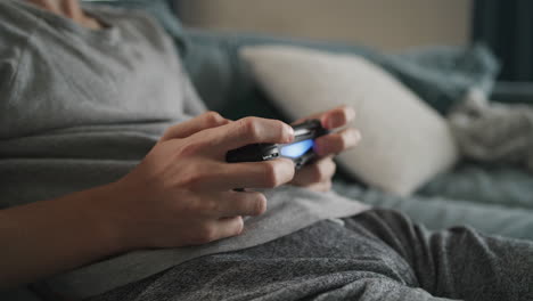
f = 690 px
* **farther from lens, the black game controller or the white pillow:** the white pillow
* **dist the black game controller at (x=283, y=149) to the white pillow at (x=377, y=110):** 65.6 cm
